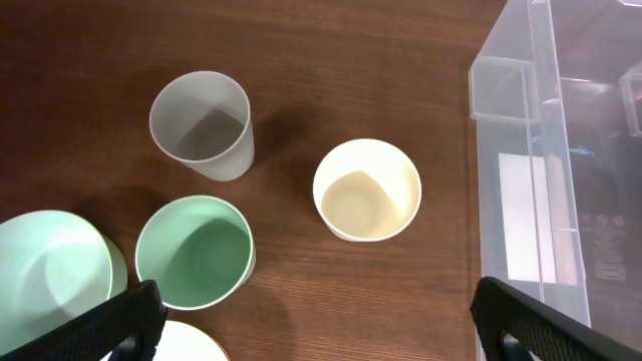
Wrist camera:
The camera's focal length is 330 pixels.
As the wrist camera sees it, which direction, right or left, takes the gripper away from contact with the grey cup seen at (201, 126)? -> Right.
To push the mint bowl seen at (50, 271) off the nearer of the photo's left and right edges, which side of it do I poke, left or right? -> Right.
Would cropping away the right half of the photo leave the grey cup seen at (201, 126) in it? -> Yes.
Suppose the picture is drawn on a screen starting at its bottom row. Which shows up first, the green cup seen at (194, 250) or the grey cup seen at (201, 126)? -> The green cup.
